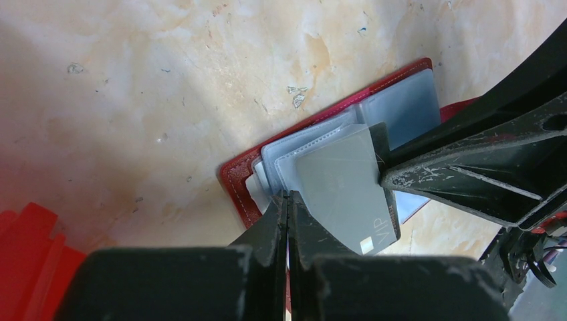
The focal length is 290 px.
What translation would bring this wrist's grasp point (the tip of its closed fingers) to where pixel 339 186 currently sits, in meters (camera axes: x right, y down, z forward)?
(0.028, -0.005, 0.010)

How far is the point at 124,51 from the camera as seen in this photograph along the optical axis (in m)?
0.110

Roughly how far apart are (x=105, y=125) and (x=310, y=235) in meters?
0.089

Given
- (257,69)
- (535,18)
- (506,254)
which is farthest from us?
(506,254)

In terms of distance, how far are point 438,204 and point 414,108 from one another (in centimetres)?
9.9

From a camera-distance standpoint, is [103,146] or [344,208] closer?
[103,146]

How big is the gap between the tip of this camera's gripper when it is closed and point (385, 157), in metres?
0.062

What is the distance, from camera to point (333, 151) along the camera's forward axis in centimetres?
15.3

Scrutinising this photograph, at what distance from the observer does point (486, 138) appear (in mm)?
138

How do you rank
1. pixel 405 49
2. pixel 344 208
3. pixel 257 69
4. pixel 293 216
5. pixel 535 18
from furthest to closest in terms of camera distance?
pixel 535 18 > pixel 405 49 > pixel 344 208 > pixel 257 69 > pixel 293 216

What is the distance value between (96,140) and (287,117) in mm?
85

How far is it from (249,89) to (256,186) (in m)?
0.048

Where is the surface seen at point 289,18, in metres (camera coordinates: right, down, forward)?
(0.000, -0.070, 0.141)

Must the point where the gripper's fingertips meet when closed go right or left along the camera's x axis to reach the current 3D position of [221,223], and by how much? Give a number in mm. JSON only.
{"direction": "left", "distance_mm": 33}

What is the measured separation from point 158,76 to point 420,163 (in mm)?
132

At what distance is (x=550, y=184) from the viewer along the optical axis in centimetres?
14.2

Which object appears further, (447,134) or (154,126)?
(447,134)

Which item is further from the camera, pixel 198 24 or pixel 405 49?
pixel 405 49

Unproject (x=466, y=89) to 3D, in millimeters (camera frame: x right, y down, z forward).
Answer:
(142, -57, 228)

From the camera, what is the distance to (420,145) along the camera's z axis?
15.8 cm

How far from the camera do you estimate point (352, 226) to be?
0.170m

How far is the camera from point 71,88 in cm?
10.4

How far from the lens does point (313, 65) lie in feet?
0.503

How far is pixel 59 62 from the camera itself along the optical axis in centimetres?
10.1

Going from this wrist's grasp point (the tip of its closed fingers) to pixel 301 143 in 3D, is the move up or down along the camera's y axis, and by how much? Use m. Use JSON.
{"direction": "up", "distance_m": 0.028}

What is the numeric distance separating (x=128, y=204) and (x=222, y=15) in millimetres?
91

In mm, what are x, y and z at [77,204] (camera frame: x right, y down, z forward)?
(-83, 17, 112)
